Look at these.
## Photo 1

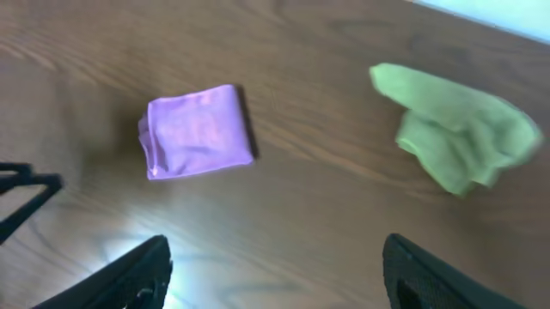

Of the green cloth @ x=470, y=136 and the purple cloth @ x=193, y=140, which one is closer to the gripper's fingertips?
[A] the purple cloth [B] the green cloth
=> [A]
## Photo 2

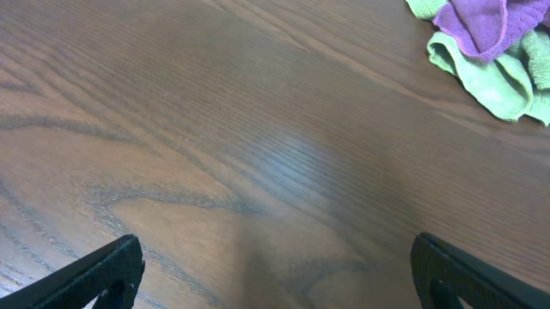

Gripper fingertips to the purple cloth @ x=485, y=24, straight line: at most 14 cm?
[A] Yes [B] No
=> [B]
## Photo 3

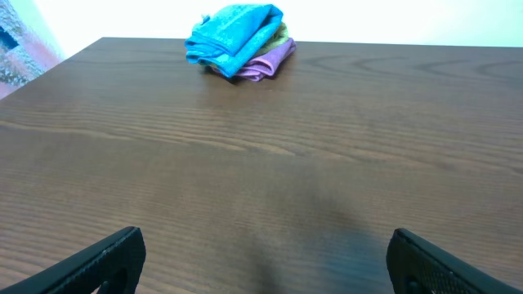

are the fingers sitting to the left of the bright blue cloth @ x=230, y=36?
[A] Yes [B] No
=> [B]
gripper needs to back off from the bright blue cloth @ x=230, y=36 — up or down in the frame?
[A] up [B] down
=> [B]
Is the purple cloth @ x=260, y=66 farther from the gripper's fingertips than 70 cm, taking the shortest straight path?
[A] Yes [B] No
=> [B]
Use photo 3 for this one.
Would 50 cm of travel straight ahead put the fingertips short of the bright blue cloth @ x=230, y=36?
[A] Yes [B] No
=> [B]
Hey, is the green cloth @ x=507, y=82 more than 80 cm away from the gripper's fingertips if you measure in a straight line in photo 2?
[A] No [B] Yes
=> [A]
